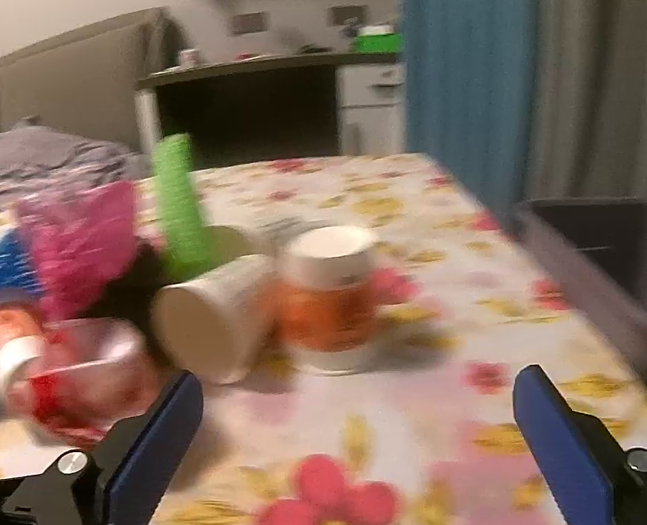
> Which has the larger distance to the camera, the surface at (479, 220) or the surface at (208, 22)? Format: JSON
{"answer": "surface at (208, 22)"}
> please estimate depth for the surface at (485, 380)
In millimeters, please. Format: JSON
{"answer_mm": 241}
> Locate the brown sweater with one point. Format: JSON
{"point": null}
